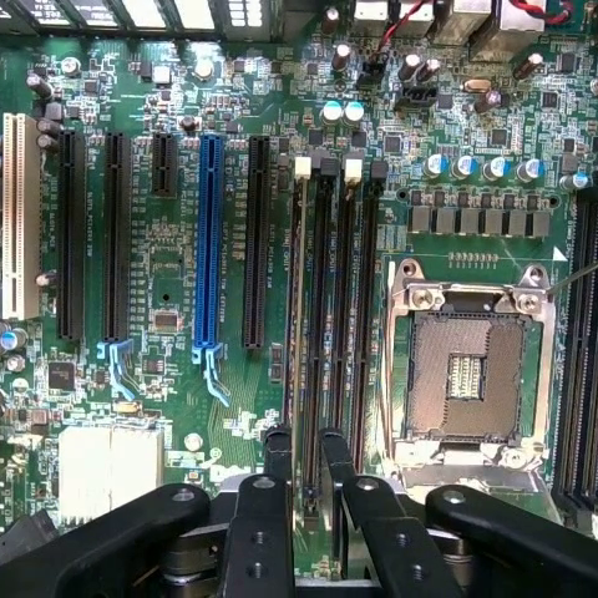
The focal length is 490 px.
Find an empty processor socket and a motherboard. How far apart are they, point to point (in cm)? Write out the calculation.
Empty processor socket: pixel (470, 375), depth ≈ 21.8 cm
Motherboard: pixel (165, 310), depth ≈ 21.9 cm
Difference across the image ≈ 13.9 cm
Depth difference = 21.9 - 21.8 = 0.1 cm
Total distance = sqrt(difference across the image^2 + depth difference^2) = sqrt(13.9^2 + 0.1^2) = 13.9 cm
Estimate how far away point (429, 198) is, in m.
0.213
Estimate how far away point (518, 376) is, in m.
0.217
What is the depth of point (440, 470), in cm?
21.5
